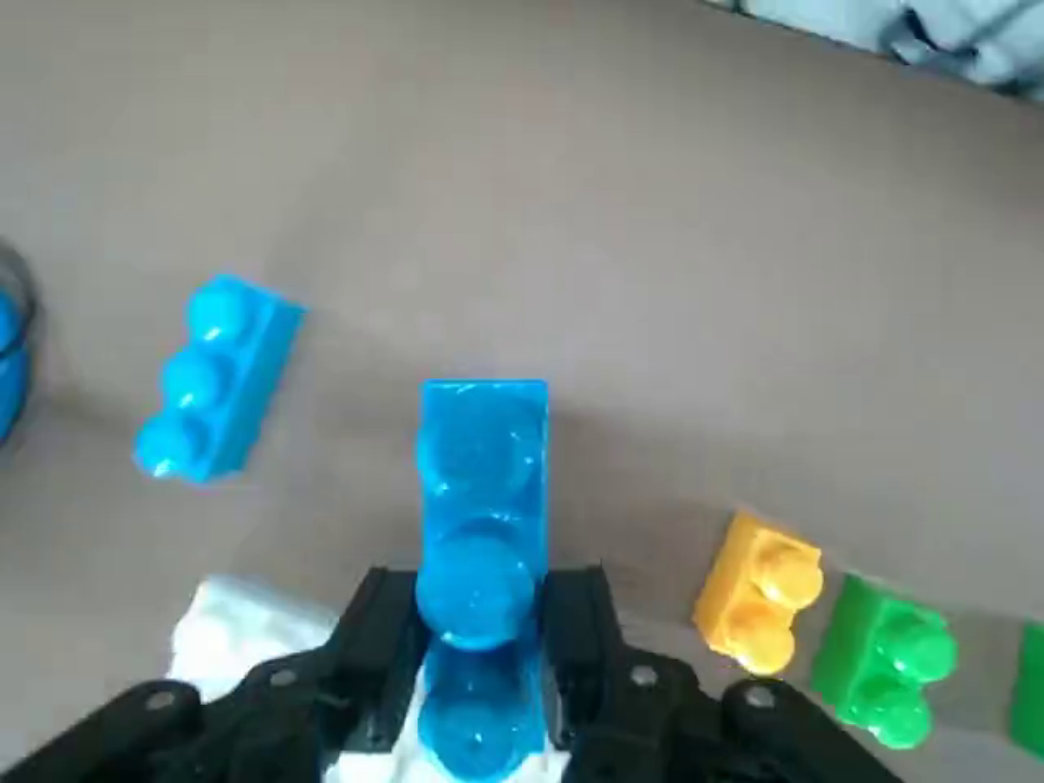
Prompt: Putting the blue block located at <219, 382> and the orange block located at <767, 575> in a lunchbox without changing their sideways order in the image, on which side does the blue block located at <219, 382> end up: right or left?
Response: left

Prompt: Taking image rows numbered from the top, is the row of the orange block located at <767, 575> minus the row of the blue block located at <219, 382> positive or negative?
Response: positive

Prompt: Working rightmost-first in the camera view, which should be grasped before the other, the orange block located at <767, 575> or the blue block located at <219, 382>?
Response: the orange block

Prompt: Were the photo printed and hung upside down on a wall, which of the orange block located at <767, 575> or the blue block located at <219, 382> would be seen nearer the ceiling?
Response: the orange block

